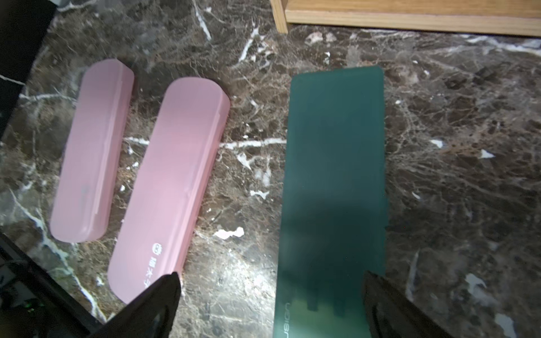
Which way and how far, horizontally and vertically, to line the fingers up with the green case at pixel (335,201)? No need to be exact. right: 5 cm, up: 1 cm
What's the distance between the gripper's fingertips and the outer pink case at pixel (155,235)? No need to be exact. 14 cm
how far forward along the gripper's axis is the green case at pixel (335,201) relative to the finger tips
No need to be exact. 5 cm
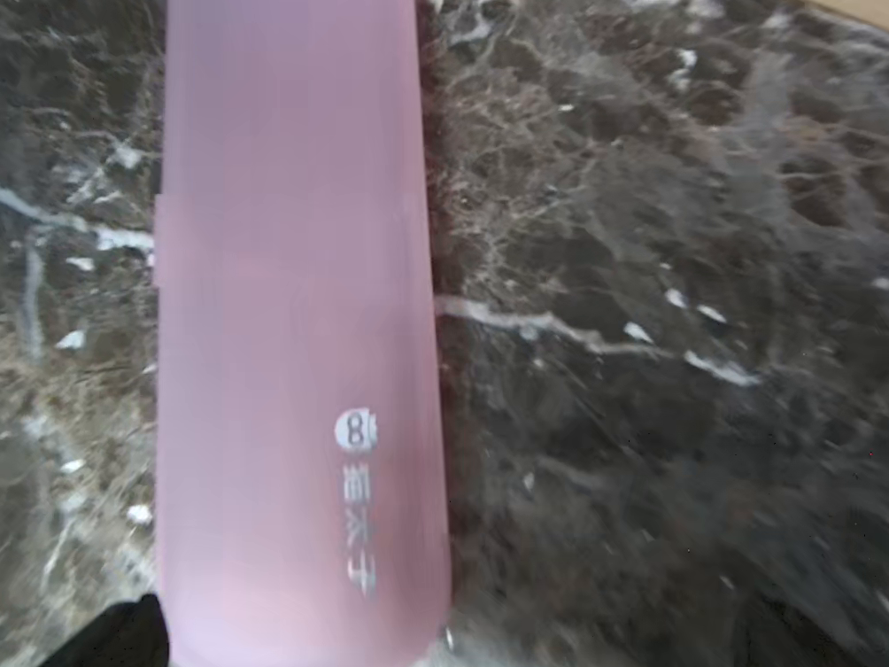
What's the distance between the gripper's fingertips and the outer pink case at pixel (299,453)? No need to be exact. 7 cm
